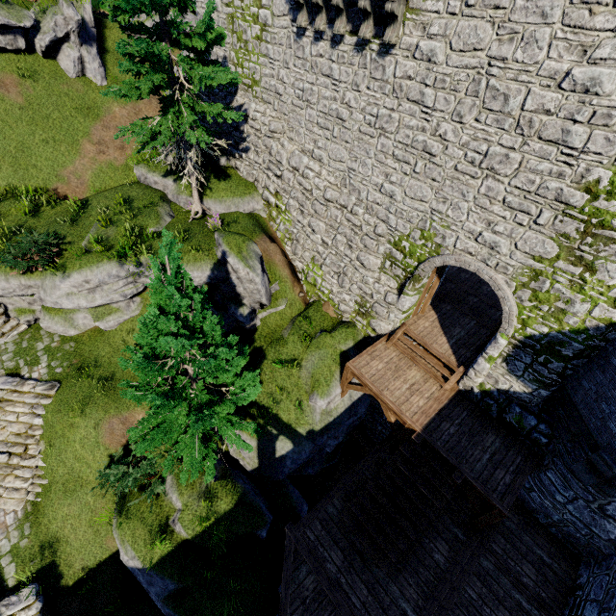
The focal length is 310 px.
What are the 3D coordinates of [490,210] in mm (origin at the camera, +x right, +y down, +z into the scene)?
(4719, -2528, 7969)

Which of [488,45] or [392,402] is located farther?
[392,402]

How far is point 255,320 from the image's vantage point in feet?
42.6

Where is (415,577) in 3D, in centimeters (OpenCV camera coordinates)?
(304, 766, 873)

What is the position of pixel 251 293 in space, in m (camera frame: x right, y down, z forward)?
(-2.24, -0.59, 12.23)

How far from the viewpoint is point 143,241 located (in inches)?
481

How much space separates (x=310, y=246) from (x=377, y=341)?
16.3 ft

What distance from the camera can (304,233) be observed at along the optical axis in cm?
1338

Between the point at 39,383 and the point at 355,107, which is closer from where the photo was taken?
the point at 355,107

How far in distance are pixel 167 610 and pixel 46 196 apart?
55.3 ft

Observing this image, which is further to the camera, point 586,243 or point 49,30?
point 49,30

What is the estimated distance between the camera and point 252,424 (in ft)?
33.1

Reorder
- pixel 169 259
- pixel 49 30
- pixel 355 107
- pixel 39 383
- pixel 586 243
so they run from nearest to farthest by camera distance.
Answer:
1. pixel 169 259
2. pixel 586 243
3. pixel 355 107
4. pixel 39 383
5. pixel 49 30

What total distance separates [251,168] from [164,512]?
45.9 feet

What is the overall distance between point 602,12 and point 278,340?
1204cm

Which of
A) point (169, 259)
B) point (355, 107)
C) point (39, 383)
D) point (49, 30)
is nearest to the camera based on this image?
point (169, 259)

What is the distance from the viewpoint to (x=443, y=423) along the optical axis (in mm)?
9938

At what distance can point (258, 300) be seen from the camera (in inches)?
491

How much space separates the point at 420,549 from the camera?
9.21m

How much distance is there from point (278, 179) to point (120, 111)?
1070 centimetres

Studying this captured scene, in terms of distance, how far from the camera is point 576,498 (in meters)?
8.65

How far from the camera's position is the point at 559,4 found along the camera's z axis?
18.5ft

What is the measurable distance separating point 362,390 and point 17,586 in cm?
1191
